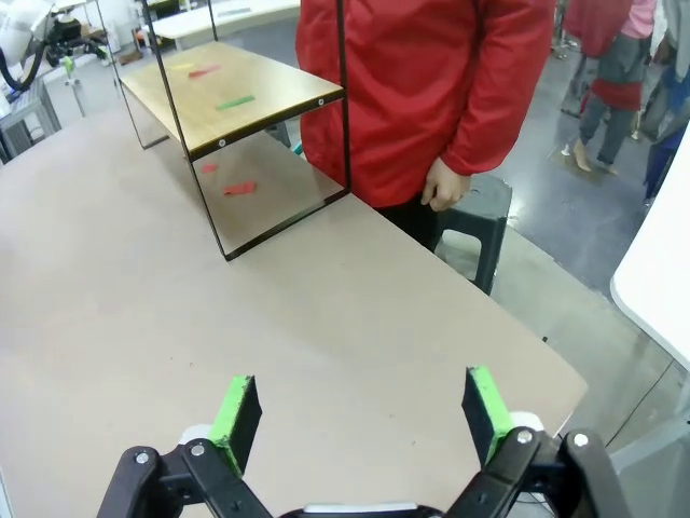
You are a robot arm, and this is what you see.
Find the distance between the point at x=597, y=310 and the shelf @ x=232, y=92.
Options: 160.4 cm | 252.8 cm | 64.5 cm | 101.7 cm
160.4 cm

Depth check: which is nearer the camera, the shelf @ x=232, y=92 or the point at x=566, y=384?
Options: the point at x=566, y=384 | the shelf @ x=232, y=92
the point at x=566, y=384

Is the point at x=565, y=99 nearer the camera than the point at x=597, y=310, or is it the reverse?
Options: the point at x=597, y=310 | the point at x=565, y=99
the point at x=597, y=310

For this image, determine the depth of the point at x=553, y=356.
Options: 66.4 cm | 37.6 cm
37.6 cm

Tell me the distance from the camera to the point at x=317, y=175.
Options: 59.3 cm | 27.7 cm
59.3 cm

From this vantage point, how far off is the point at x=608, y=418?
Options: 202.9 cm | 110.5 cm | 60.1 cm
110.5 cm

Can you tell how far the point at x=543, y=232 is from the camera?
Options: 174.0 cm | 117.0 cm
174.0 cm

Between the point at x=553, y=356 and the point at x=566, y=384, what's the distance?
Options: 2.5 cm | 3.6 cm
3.6 cm

